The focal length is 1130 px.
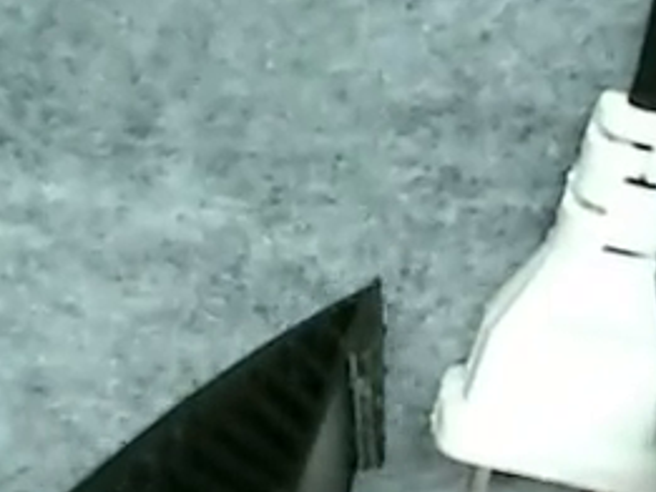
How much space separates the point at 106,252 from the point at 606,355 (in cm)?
5.1

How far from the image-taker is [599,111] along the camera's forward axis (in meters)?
0.10

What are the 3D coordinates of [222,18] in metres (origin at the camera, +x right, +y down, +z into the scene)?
(-0.010, -0.021, 0.104)

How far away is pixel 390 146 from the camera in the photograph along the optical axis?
0.354ft

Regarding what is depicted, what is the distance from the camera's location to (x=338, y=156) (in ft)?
0.36

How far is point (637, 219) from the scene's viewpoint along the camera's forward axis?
10.5 cm

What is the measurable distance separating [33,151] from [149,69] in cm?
1.5

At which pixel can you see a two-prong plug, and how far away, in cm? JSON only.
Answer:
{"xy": [561, 375], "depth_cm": 11.0}

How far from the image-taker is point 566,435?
111 mm

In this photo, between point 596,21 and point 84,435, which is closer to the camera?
point 596,21

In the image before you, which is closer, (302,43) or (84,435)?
(302,43)

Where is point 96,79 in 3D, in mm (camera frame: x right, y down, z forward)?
(-22, -16, 109)

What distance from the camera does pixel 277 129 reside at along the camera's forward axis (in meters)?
0.11

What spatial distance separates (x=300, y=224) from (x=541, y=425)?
1.22 inches

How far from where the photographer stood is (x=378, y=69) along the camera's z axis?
0.10m

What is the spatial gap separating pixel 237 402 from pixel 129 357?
0.02 metres

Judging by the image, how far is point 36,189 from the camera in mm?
115
